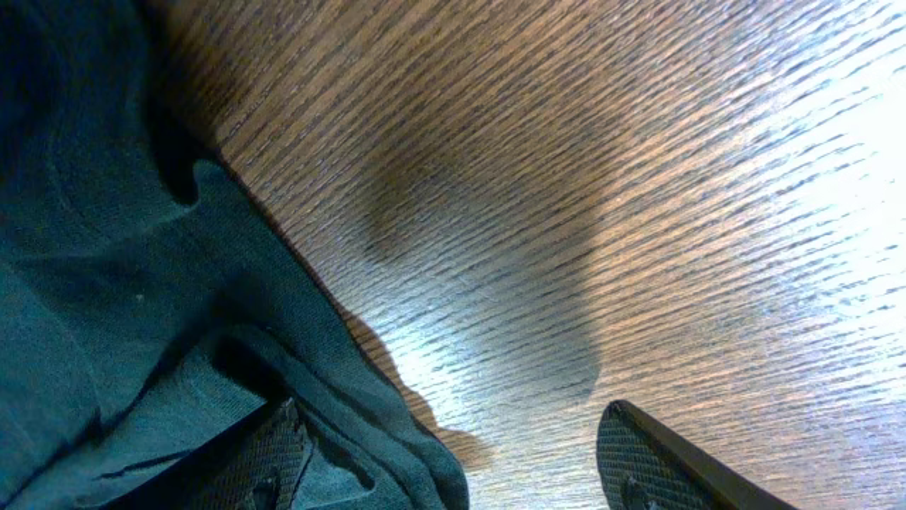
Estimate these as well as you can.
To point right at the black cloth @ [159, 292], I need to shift 0.074 metres left and 0.014 metres up.
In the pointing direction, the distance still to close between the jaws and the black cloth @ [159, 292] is 0.030 metres.
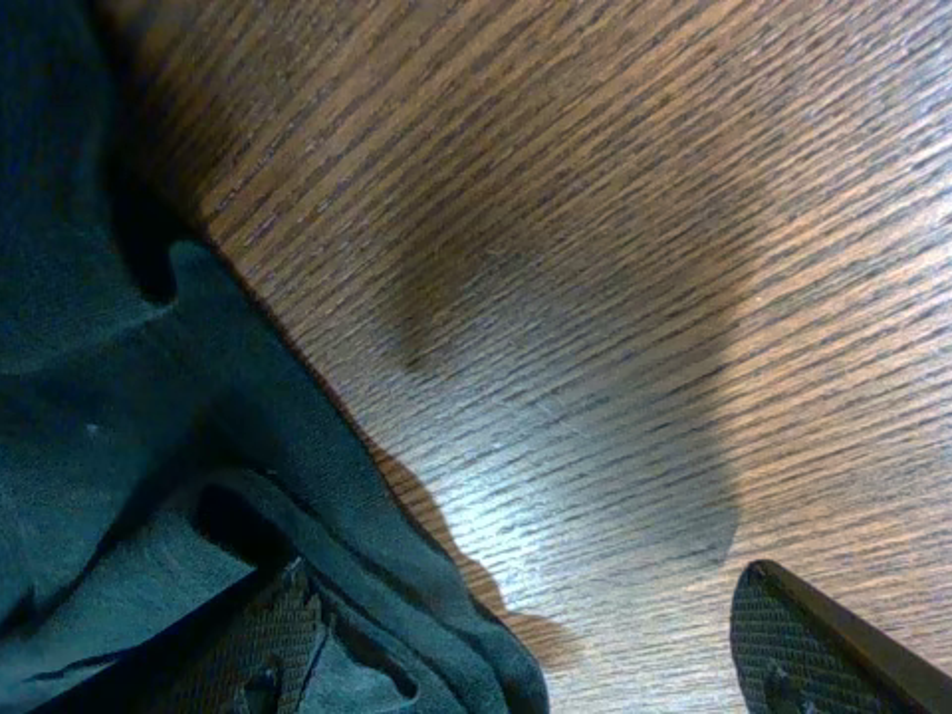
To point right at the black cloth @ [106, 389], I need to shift 0.075 metres left and 0.018 metres up.
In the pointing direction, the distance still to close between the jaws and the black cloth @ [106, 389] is 0.030 metres.
